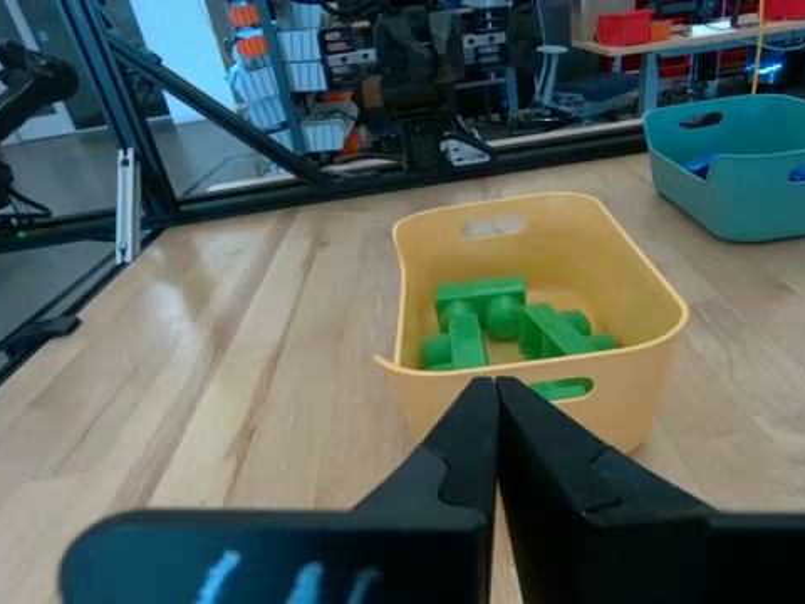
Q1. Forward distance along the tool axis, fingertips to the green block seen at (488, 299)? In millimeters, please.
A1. 243

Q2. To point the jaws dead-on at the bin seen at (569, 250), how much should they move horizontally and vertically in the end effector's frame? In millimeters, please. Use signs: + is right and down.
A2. (80, 42)

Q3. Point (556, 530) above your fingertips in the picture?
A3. no

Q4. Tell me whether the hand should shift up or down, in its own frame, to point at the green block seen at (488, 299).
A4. down

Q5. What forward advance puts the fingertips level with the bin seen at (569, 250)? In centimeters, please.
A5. 27.5

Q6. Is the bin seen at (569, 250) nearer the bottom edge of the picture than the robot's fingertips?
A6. no

